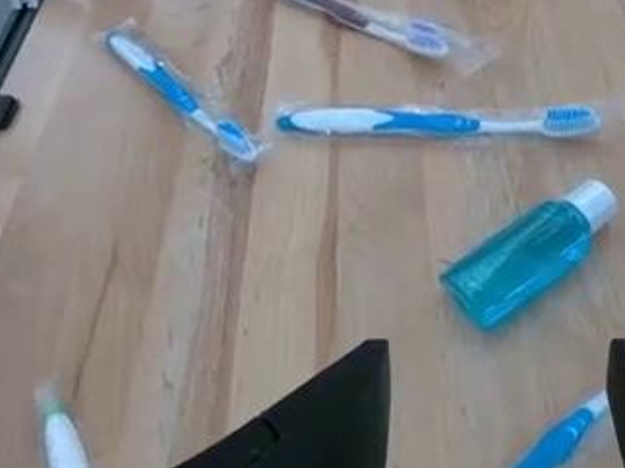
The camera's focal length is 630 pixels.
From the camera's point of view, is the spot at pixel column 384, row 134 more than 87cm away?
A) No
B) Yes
A

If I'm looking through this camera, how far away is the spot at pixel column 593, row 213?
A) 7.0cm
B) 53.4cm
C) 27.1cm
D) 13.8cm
C

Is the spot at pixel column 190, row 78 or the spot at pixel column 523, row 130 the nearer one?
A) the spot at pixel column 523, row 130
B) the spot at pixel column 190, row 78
A

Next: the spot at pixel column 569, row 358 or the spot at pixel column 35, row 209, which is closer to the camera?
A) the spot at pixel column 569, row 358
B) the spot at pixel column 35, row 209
A

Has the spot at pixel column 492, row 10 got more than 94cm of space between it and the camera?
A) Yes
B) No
B

